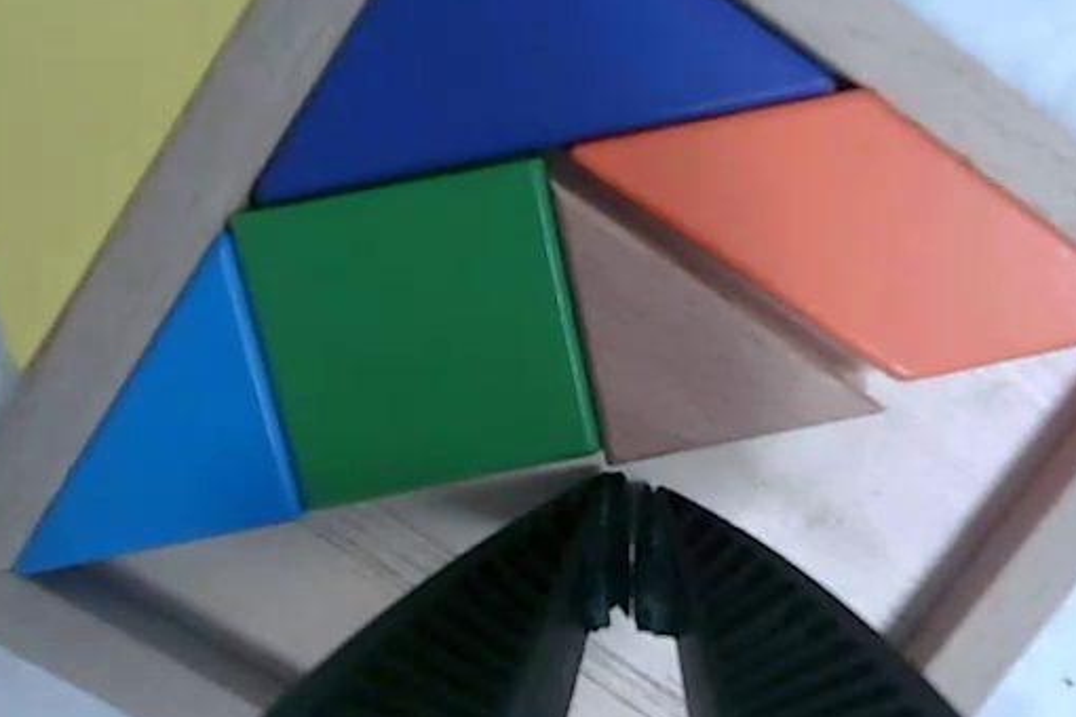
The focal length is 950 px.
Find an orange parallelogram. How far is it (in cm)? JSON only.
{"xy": [861, 230], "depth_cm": 11.3}
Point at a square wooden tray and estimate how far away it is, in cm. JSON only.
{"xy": [1072, 435], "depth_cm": 12.6}
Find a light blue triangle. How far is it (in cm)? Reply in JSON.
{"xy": [167, 456], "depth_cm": 11.1}
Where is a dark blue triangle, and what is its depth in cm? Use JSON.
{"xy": [534, 32], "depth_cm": 10.7}
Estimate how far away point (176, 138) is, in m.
0.107
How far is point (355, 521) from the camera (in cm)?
12.2
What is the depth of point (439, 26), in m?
0.106
